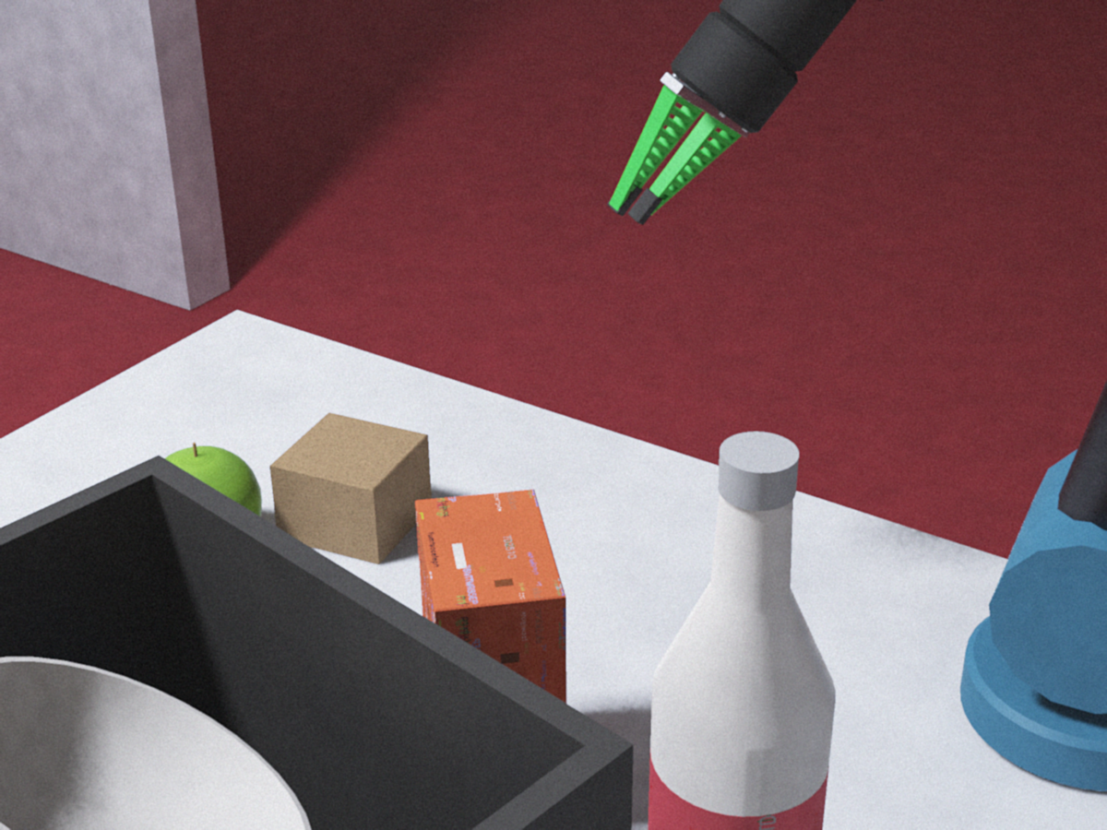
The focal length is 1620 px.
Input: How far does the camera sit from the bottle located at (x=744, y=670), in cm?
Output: 63.7
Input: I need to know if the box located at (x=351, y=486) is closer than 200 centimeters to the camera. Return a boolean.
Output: true
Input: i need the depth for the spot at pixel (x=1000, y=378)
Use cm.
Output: 268.2
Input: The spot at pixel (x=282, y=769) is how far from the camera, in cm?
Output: 77.8
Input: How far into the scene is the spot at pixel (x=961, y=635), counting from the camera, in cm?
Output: 100.0
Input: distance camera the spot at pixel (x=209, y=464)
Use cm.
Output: 104.8
